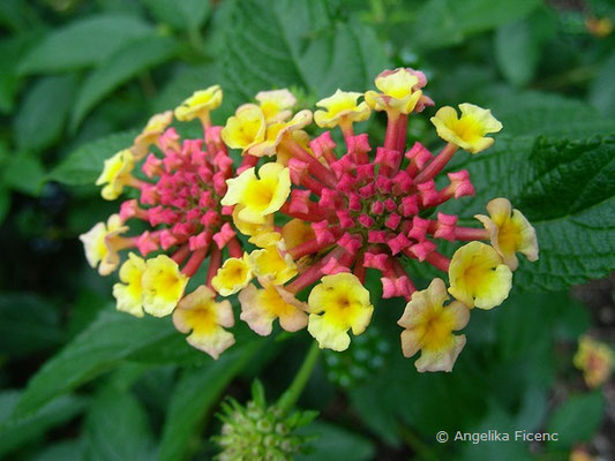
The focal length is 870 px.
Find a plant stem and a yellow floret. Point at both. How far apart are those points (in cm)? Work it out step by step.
Plant stem: at (299, 379), depth ≈ 12.8 cm
Yellow floret: at (433, 329), depth ≈ 9.9 cm
Difference in the image plane ≈ 1.9 cm
Depth difference = 12.8 - 9.9 = 2.9 cm
Distance = √(difference in the image plane² + depth difference²) = √(1.9² + 2.9²) = 3.5 cm
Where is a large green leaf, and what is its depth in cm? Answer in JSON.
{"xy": [94, 355], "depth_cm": 12.1}
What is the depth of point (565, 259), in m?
0.107
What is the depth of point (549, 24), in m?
0.186
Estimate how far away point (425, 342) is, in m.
0.099
